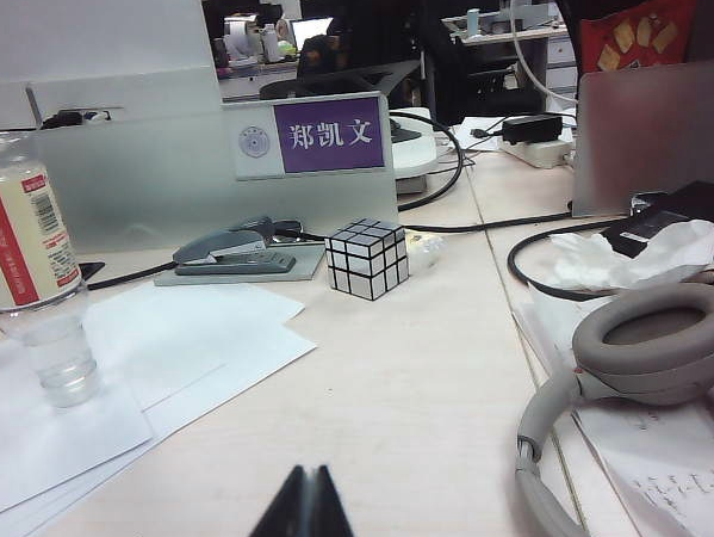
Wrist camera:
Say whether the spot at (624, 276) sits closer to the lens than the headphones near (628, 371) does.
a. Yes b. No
b

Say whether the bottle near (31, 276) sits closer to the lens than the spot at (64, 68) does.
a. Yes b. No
a

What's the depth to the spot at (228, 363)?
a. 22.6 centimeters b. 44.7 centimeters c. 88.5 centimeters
b

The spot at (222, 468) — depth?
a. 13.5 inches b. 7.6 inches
a

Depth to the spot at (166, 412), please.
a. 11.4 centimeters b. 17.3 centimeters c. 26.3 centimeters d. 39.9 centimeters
d

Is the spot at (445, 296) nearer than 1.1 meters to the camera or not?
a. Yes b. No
a

